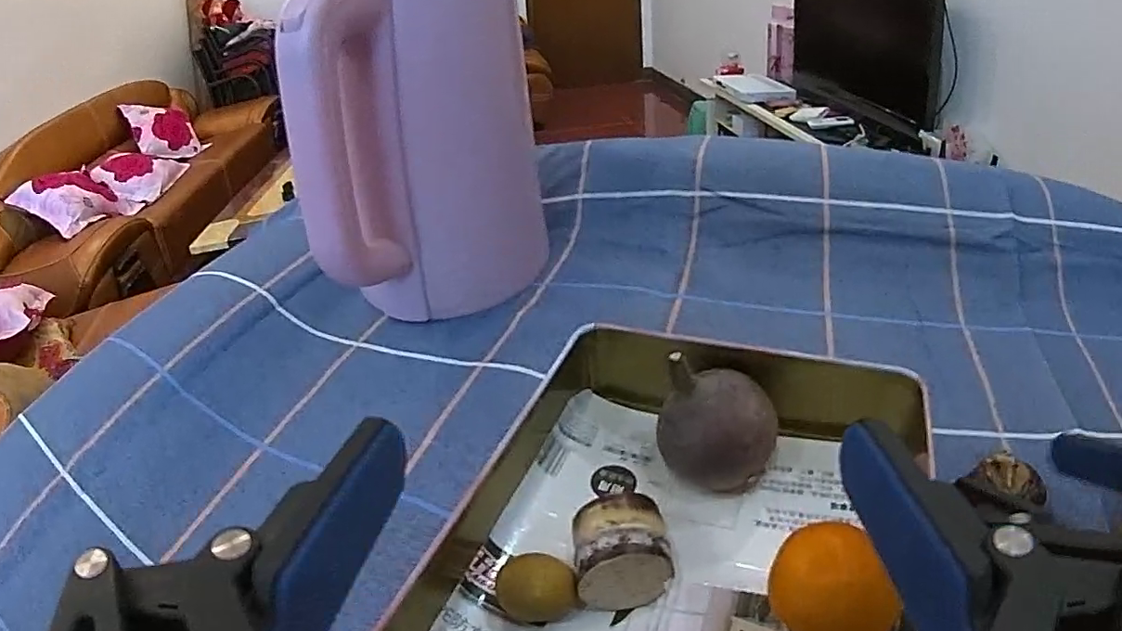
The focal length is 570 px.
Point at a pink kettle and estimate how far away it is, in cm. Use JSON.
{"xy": [414, 134], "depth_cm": 28.2}
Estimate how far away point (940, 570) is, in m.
0.064
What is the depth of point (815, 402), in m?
0.229
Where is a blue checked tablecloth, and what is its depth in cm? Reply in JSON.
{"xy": [822, 245], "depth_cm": 35.8}
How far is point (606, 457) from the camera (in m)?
0.235
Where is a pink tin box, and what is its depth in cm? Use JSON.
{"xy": [920, 421], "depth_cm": 18.9}
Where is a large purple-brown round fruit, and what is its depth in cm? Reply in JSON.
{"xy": [717, 428], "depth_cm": 19.9}
